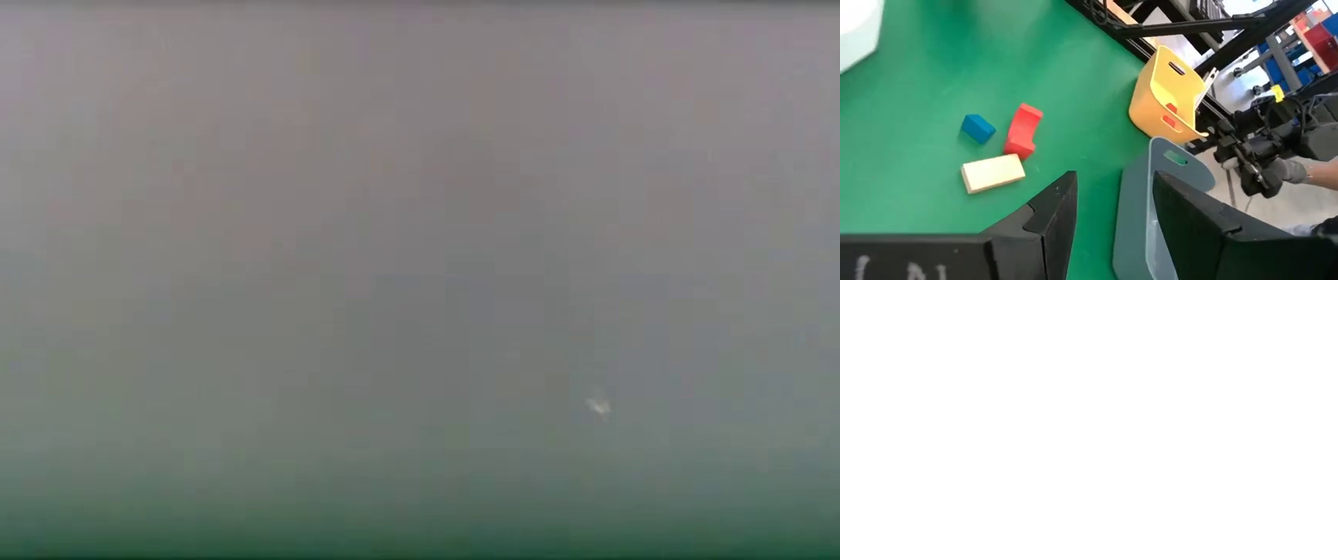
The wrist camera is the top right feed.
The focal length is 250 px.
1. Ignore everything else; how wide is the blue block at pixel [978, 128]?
1.3 in
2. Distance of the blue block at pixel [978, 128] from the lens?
10.8 in
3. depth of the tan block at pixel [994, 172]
10.6 in
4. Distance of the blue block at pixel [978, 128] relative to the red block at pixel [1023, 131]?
2.1 in
